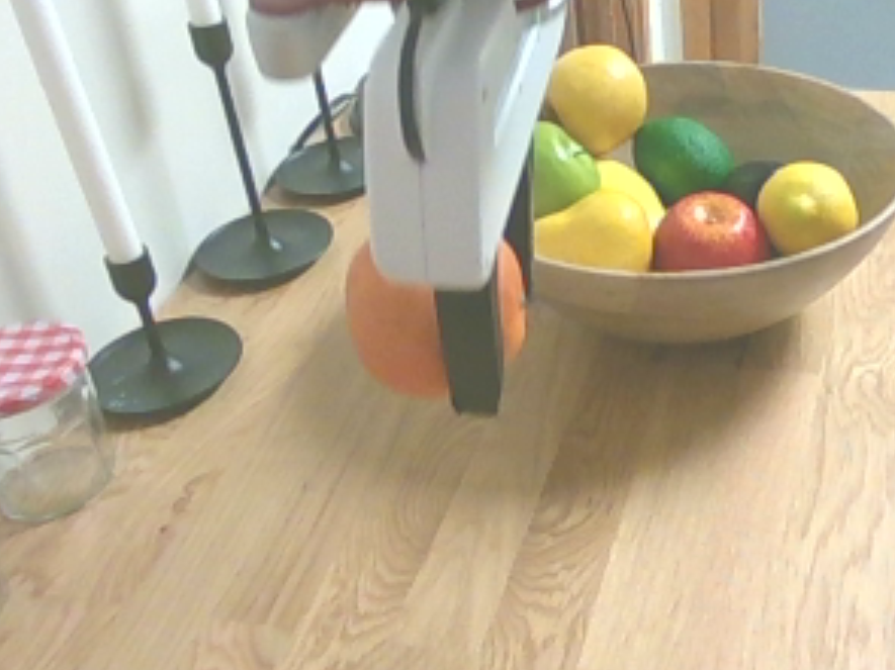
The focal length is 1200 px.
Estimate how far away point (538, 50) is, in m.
0.46
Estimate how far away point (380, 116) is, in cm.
34.7
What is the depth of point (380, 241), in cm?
36.3
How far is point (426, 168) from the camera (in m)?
0.35
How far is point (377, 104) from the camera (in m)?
0.35
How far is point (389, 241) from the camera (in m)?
0.36
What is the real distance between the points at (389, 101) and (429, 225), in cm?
4.0
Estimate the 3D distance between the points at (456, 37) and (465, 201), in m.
0.05
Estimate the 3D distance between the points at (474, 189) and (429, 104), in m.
0.03
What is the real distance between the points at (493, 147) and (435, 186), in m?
0.03
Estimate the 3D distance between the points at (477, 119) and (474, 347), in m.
0.14
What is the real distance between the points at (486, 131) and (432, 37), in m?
0.03
